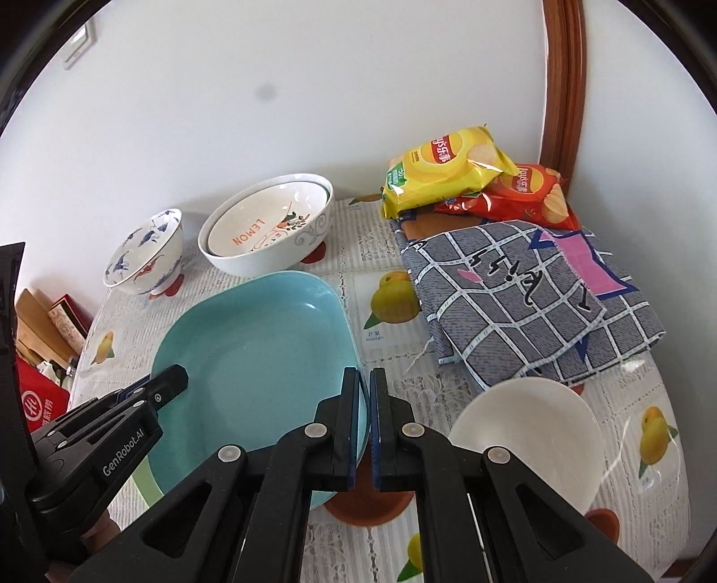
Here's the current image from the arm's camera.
In camera coordinates, pixel 480,87 has a depth of 32.2 centimeters.
The camera is separated from pixel 370,80 by 31.3 centimeters.
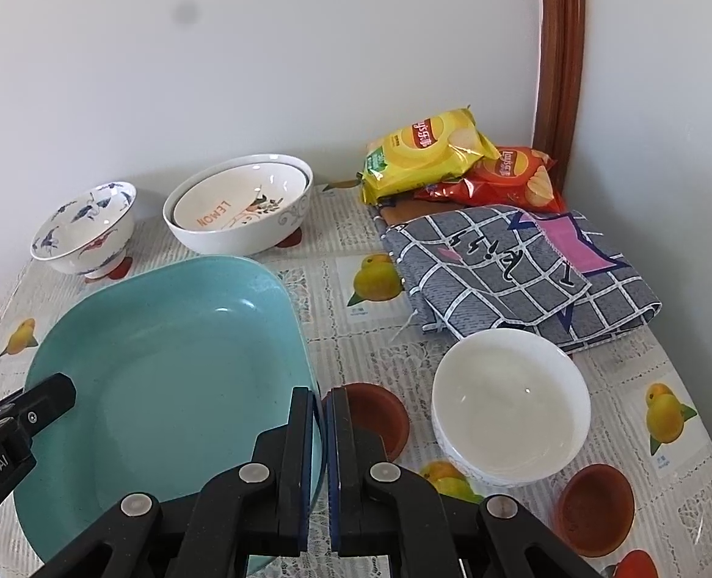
In camera coordinates, pixel 539,454 has a depth of 24.9 centimeters.
The camera is separated from pixel 384,265 by 41.5 centimeters.
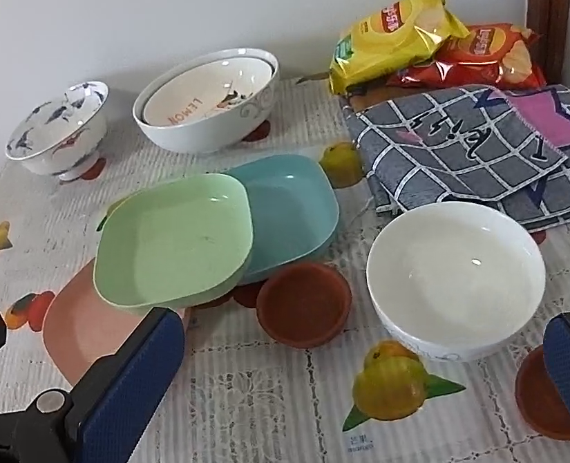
In camera coordinates, pixel 542,175 has a depth of 33.1 centimeters.
The camera is separated from pixel 451,128 by 39.1 centimeters.
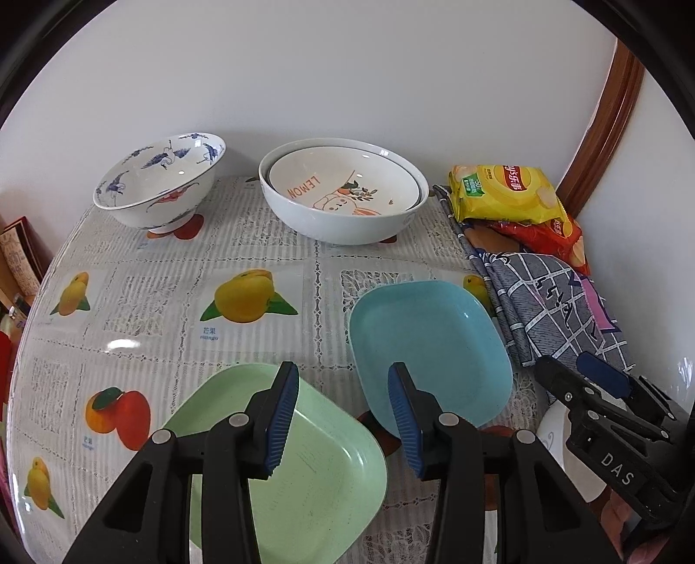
In camera coordinates, pixel 412,350 has a depth of 23.1 centimeters.
The camera is separated from pixel 533,414 by 20.9 centimeters.
